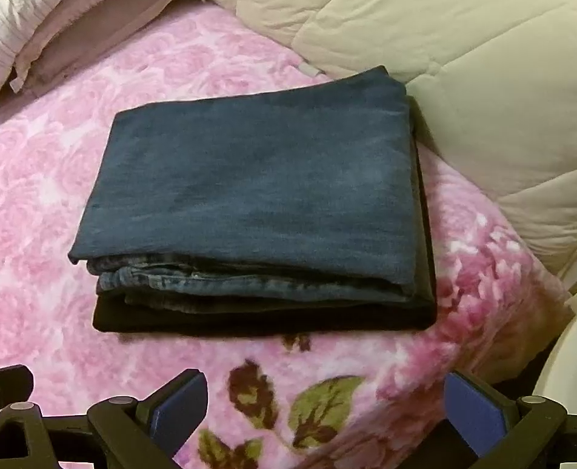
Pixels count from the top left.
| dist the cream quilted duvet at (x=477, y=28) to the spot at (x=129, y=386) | 50.2 cm. |
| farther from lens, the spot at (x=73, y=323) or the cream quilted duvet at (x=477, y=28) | The spot at (x=73, y=323). |
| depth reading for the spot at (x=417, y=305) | 37.1 cm. |
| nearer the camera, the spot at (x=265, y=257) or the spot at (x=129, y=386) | The spot at (x=265, y=257). |
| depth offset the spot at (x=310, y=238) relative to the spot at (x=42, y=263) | -16.5 cm. |
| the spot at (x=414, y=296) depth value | 36.3 cm. |
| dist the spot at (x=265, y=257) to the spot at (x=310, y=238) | 3.9 cm. |
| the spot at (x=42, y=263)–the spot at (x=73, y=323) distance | 11.6 cm. |
